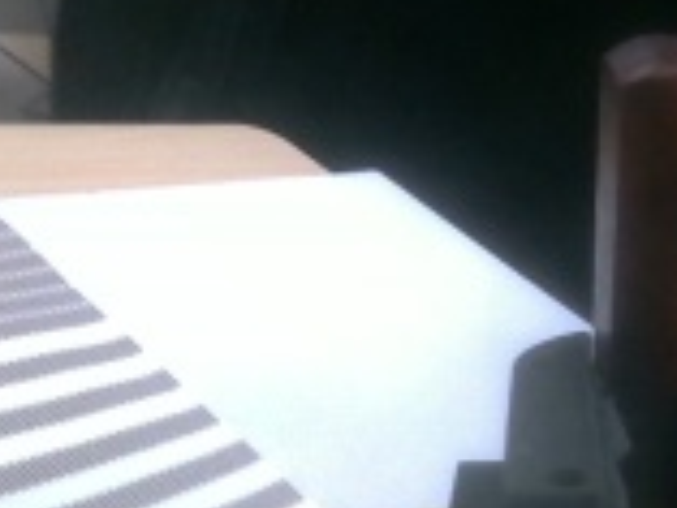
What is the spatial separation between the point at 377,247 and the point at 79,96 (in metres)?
1.154

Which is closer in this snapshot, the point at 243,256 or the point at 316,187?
the point at 243,256

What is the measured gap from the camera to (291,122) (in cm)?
133.8

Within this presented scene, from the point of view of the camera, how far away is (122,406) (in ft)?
1.140

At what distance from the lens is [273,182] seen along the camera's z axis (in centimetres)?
55.3

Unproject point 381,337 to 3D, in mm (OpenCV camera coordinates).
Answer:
(21, 39, 442)

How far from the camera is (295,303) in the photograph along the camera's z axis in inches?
17.47

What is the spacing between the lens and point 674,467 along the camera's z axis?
0.090 meters

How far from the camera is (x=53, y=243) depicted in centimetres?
42.8

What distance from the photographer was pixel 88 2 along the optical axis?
4.973 ft

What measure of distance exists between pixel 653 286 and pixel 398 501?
0.273m

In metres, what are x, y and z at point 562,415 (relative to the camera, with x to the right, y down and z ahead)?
(0.021, 0.015, 0.086)

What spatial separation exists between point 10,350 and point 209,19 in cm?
118.8

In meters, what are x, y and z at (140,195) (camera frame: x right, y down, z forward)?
(-0.091, -0.026, 0.488)

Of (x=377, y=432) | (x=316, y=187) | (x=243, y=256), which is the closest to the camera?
(x=377, y=432)

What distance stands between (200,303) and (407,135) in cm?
76.1

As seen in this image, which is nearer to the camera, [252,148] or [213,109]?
[252,148]

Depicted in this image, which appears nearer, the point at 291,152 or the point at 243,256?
the point at 243,256

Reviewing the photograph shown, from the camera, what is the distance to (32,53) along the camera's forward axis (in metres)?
1.759

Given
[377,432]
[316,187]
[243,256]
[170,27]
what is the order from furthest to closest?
[170,27], [316,187], [243,256], [377,432]

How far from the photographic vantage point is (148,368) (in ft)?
1.218

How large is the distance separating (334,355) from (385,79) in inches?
31.74

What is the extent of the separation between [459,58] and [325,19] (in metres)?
0.259
